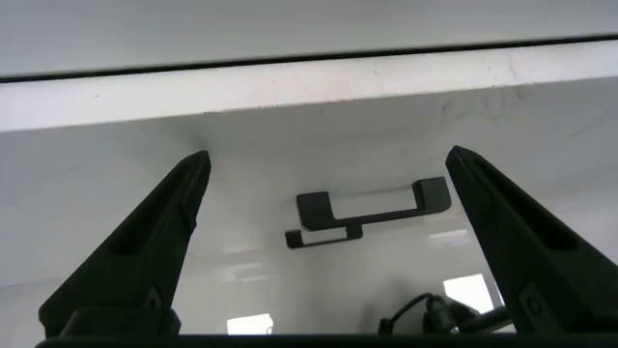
distance from the spot at (191, 151) to the spot at (265, 106)?
[A] 3.6 centimetres [B] 1.8 centimetres
[A]
Depth to the spot at (191, 151), please.
[A] 12.5 centimetres [B] 8.2 centimetres [C] 19.1 centimetres
[A]
For this image, is the spot at (265, 106) less than 7 centimetres away from the camera?
[A] No [B] Yes
[A]
